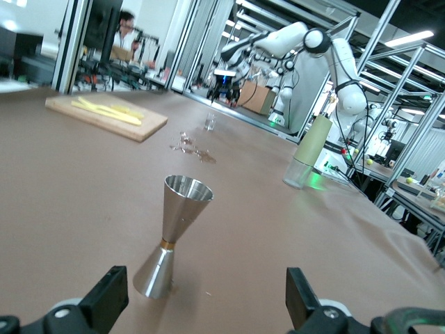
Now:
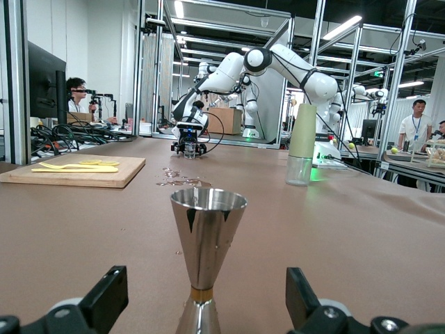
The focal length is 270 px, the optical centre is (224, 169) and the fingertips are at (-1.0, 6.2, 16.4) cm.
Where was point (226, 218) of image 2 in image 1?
[193, 204]
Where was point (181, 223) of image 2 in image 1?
[167, 196]
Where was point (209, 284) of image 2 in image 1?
[173, 240]
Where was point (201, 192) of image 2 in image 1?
[186, 180]
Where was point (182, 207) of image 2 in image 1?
[168, 188]
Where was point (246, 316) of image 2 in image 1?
[196, 270]
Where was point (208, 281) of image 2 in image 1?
[173, 238]
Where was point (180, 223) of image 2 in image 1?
[167, 195]
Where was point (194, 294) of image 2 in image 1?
[162, 243]
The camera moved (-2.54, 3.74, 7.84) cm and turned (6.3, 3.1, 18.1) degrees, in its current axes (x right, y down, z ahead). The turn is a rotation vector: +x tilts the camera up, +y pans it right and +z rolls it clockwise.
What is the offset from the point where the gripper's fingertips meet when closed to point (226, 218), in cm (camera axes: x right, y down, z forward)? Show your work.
In image 1: (193, 204)
Lens distortion: small
Without the rotation = (193, 204) rotated by (-6.3, -3.1, -18.1) degrees = (195, 245)
Shift in x = 195 − 226 = -31 px
Pixels from centre = 195 − 224 = -29 px
Depth = (focal length × move right − pixels from centre × move ahead) / shift = (270 × (-2.54) − (-29) × 7.84) / (-31) = (-685.8 − (-227.36)) / (-31) = -458.44 / (-31) = 14.8 cm
Right of the camera = (x − centre x) × depth / focal length = (226 − 224) × 14.8 / 270 = 0.1 cm
Down from the camera = (y − centre y) × depth / focal length = (218 − 169) × 14.8 / 270 = 2.7 cm
Offset = (right, down, depth) − fingertips = (0.1, 2.7, 14.8) − (-1.0, 6.2, 16.4) = (1.1, -3.5, -1.6) cm
Would closing now pinch that exact spot? no
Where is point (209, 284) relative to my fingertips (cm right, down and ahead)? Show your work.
In image 1: (173, 240)
Lens distortion: small
Without the rotation = (173, 240) rotated by (-6.3, -3.1, -18.1) degrees = (186, 289)
Shift in x = 186 − 209 = -23 px
Pixels from centre = 186 − 224 = -38 px
Depth = (focal length × move right − pixels from centre × move ahead) / shift = (270 × (-2.54) − (-38) × 7.84) / (-23) = (-685.8 − (-297.92)) / (-23) = -387.88 / (-23) = 16.9 cm
Right of the camera = (x − centre x) × depth / focal length = (209 − 224) × 16.9 / 270 = -0.9 cm
Down from the camera = (y − centre y) × depth / focal length = (284 − 169) × 16.9 / 270 = 7.2 cm
Offset = (right, down, depth) − fingertips = (-0.9, 7.2, 16.9) − (-1.0, 6.2, 16.4) = (0.1, 1.0, 0.5) cm
Would closing now pinch that exact spot? maybe
